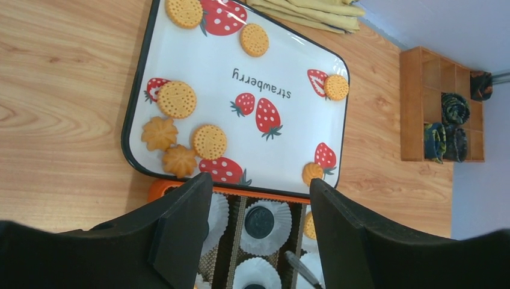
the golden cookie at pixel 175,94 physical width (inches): 2
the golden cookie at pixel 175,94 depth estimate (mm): 326
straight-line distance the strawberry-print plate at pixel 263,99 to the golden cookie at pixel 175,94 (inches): 5
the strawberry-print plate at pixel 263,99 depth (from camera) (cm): 40
